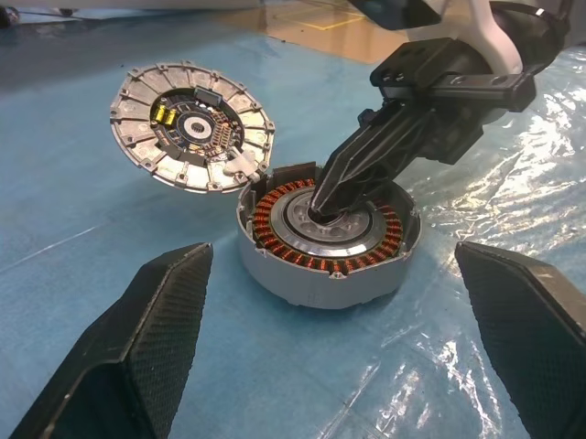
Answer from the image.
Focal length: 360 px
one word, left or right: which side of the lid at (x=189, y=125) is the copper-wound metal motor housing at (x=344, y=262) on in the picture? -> Right
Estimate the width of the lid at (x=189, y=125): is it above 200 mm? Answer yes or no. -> No
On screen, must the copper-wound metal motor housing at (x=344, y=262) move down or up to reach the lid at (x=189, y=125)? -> Up
